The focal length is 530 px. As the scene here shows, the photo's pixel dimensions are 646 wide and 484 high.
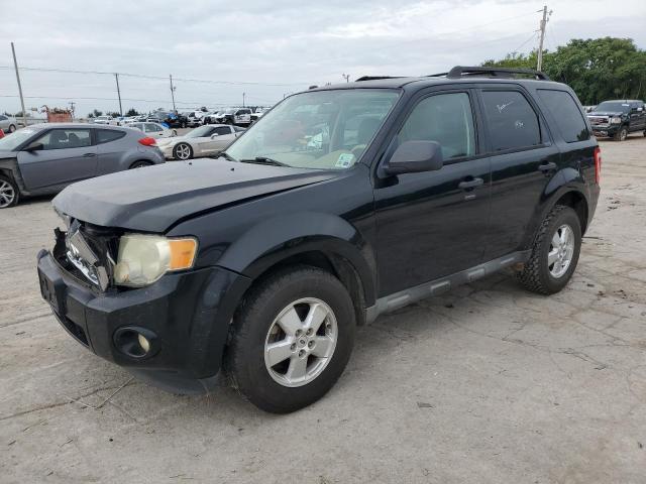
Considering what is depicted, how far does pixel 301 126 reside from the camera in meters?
3.85

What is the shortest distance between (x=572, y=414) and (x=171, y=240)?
7.58 ft

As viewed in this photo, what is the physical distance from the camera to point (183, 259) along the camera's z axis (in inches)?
96.3

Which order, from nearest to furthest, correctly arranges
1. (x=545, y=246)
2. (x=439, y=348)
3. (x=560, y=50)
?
(x=439, y=348) < (x=545, y=246) < (x=560, y=50)

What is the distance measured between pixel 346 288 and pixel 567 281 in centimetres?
268

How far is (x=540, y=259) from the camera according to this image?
446 cm

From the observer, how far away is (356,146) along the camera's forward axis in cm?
334

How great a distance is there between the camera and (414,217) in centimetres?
338

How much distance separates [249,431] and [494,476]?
1.23 meters

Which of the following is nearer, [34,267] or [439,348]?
[439,348]

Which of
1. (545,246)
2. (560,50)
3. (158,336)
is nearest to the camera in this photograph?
(158,336)

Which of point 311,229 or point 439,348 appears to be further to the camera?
point 439,348

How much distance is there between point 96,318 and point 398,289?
181cm

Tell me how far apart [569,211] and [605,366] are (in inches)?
65.2

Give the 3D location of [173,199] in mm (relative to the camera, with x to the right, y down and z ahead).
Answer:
(-751, -215, 2645)

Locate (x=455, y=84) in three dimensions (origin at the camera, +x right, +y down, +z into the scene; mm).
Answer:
(959, -1141, 3814)

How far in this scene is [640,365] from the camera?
3.43m

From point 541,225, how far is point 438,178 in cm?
145

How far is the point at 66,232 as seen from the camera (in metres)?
3.22

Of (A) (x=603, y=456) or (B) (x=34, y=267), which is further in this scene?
(B) (x=34, y=267)

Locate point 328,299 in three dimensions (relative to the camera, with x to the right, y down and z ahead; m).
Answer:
(0.03, 0.32, 2.90)

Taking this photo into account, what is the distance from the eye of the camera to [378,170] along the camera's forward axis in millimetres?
3193

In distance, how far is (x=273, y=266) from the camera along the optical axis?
110 inches
